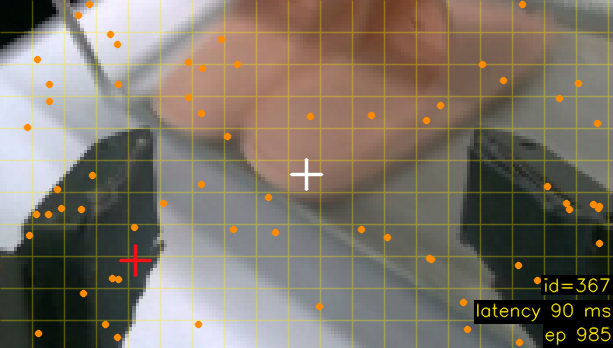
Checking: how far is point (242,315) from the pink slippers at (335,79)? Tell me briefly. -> Around 6.3 inches.
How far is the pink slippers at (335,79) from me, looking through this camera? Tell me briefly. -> It's about 13.6 inches away.
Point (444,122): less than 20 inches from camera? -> Yep
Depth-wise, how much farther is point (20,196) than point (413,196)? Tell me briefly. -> I'd say 1.9 inches.
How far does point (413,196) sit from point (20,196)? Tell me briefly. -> Around 10.9 inches.
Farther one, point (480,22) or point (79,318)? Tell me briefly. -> Point (480,22), by depth.
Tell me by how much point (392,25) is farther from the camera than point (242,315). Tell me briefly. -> 3.2 inches farther.
